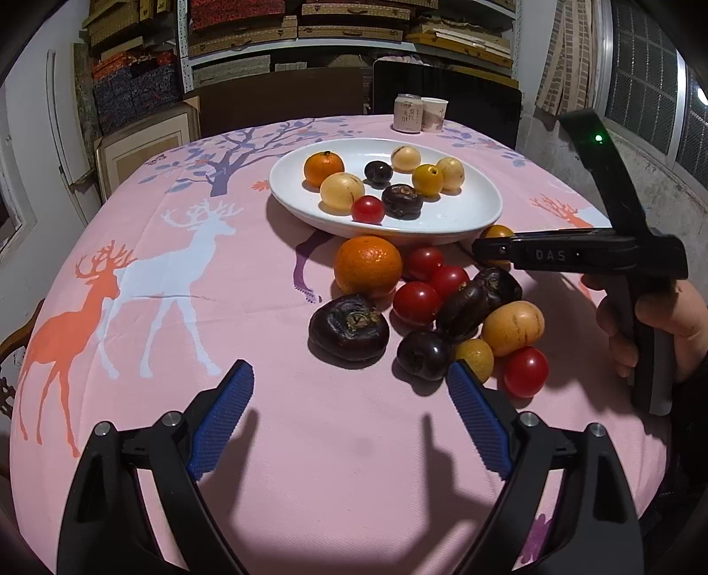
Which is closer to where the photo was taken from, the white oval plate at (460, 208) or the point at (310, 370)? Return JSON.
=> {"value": "point at (310, 370)"}
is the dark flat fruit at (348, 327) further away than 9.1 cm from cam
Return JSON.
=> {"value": true}
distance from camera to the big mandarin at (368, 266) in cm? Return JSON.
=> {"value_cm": 17.0}
